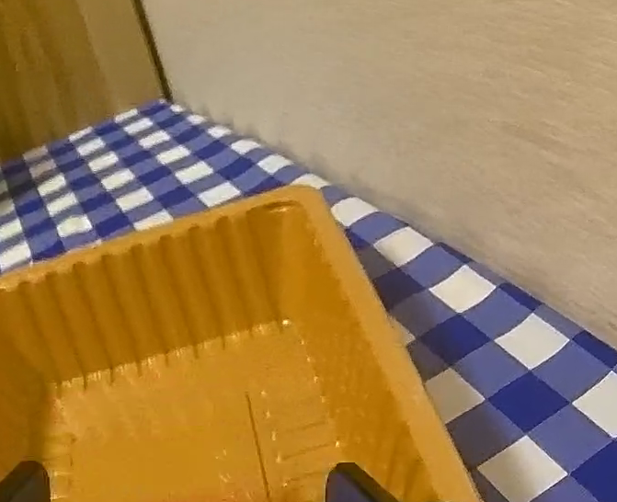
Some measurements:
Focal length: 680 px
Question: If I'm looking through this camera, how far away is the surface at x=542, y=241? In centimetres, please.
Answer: 33.1 cm

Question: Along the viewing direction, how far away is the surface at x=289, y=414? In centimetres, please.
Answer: 31.6 cm

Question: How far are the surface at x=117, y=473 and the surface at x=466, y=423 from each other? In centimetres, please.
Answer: 16.3 cm

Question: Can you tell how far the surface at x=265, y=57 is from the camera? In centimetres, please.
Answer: 51.9 cm

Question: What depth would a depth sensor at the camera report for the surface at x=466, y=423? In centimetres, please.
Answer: 29.1 cm

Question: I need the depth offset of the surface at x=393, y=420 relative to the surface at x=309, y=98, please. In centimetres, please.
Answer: -26.0 cm

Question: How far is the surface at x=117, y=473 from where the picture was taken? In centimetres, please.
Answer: 30.2 cm

